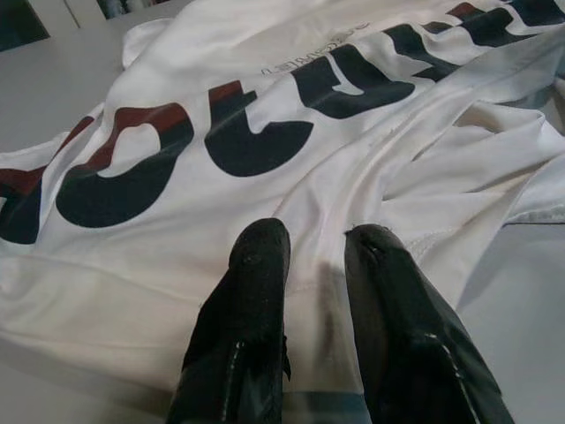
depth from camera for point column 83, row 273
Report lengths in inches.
5.9 in

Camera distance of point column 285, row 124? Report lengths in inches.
7.9 in

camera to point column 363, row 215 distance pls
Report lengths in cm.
14.0 cm

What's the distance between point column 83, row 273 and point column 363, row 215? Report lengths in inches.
4.7 in

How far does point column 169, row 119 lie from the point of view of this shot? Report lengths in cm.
22.7 cm

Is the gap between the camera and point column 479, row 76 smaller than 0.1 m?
no

